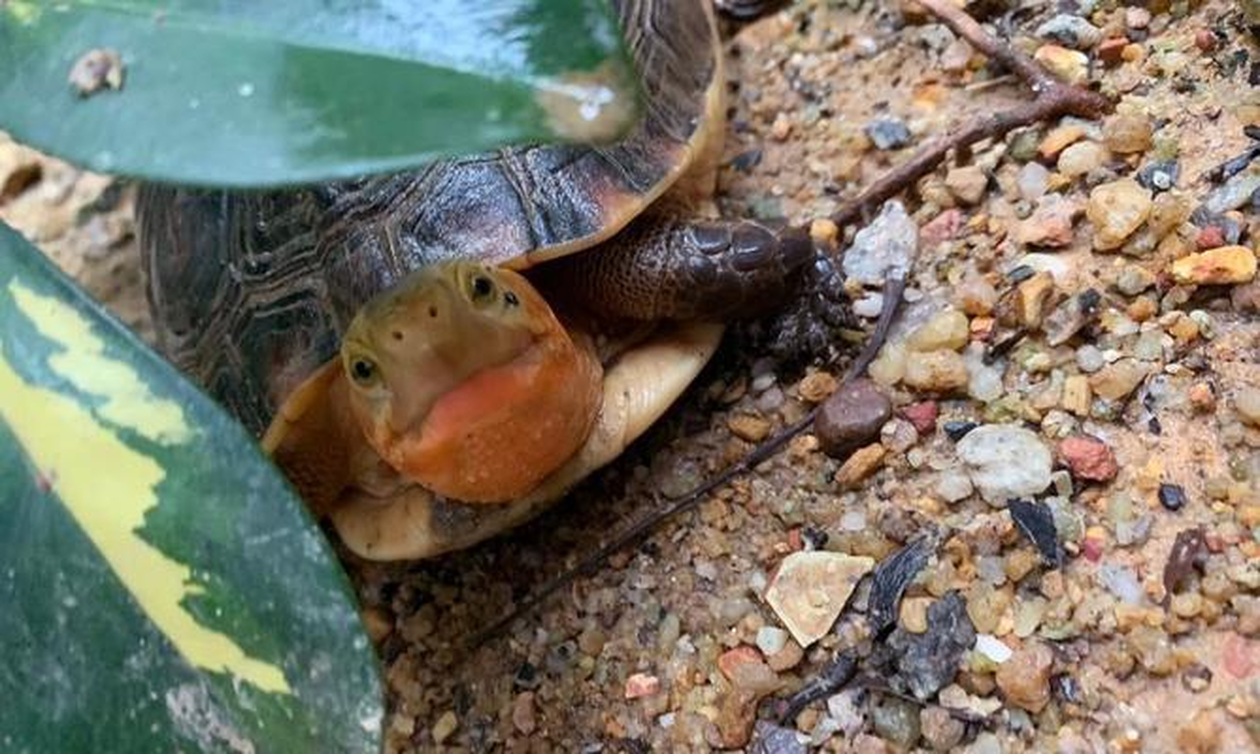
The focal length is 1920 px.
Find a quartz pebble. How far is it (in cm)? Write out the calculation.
Position in the image: (813, 590)
Opposite edges: (781, 621), (864, 557)
Apparent span = sqrt((864 - 781)**2 + (621 - 557)**2) = 105 px
Physical span ~ 1.6 cm
Depth = focal length * physical span / apparent span = 1920 * 1.6 / 105 = 29.3 cm
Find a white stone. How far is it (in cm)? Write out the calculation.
Position in the image: (1006, 462)
Opposite edges: (959, 443), (1049, 479)
Apparent span = sqrt((1049 - 959)**2 + (479 - 443)**2) = 97 px
Physical span ~ 1.5 cm
Depth = focal length * physical span / apparent span = 1920 * 1.5 / 97 = 29.7 cm
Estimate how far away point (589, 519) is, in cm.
33.6
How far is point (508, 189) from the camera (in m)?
0.321
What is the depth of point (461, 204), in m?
0.321
